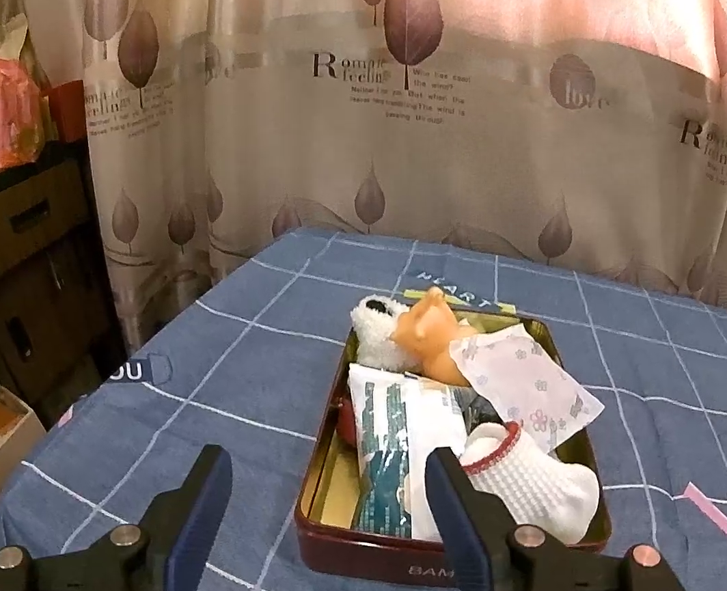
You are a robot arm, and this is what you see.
In this photo, of the orange toy at pixel 430,337 and the teal packet at pixel 389,436, the more distant one is the orange toy.
The range from the camera to the white plush at pixel 379,340 is 31.5 centimetres.
Measured from the camera, the floral pouch at pixel 526,381 is 25.5 centimetres away.
Looking at the spot at 191,552 and the spot at 233,548, what sits nearer the lens is the spot at 191,552.
The camera sees the white sock at pixel 533,484 at a depth of 18.2 centimetres.
The range from the camera to the leaf curtain at pixel 403,74 is 51.9 centimetres.
Measured from the camera, the farther of the counter at pixel 239,415 and the red tin at pixel 382,559 is the counter.
